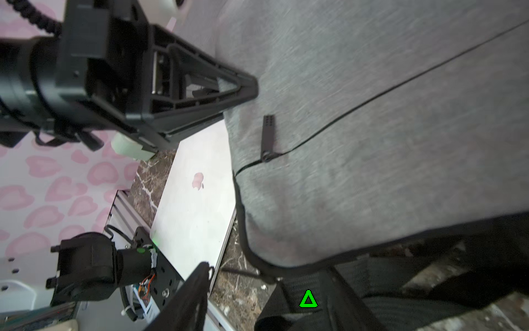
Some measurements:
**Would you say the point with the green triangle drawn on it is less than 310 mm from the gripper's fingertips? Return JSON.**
{"result": true}

